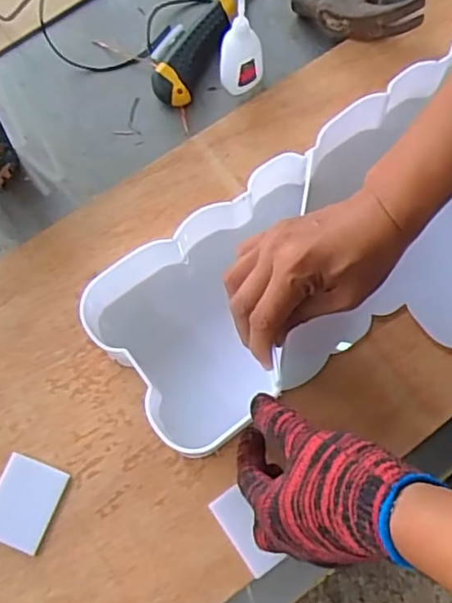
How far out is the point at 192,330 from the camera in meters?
0.53

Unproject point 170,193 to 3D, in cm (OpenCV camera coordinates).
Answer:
(-5.0, -9.8, 56.4)

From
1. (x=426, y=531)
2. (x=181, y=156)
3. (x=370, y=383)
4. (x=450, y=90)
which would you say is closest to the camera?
(x=426, y=531)

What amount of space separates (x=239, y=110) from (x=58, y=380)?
0.960ft

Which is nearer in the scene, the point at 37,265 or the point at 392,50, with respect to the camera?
the point at 37,265

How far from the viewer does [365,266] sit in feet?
1.38

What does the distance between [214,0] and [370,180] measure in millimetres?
314

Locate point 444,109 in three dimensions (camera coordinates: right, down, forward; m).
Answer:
(0.138, -0.121, 0.386)

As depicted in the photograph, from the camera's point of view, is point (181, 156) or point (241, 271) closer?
point (241, 271)

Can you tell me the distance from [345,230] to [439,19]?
331 millimetres

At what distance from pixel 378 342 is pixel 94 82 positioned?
14.82 inches

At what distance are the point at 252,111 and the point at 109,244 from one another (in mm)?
183

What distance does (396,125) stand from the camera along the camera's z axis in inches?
23.47

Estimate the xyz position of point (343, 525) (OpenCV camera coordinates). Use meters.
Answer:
(0.069, 0.131, 0.360)

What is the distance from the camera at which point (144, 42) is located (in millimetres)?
630

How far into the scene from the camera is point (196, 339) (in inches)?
20.86

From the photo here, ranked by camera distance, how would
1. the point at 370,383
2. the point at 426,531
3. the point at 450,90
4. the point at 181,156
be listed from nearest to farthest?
the point at 426,531, the point at 450,90, the point at 370,383, the point at 181,156

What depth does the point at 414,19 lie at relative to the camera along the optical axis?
0.58 m

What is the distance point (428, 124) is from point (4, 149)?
14.34 inches

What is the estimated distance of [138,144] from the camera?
596 mm

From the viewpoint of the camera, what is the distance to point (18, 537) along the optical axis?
0.48 metres

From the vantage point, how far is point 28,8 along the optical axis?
0.61 metres

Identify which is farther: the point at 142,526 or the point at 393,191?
the point at 142,526
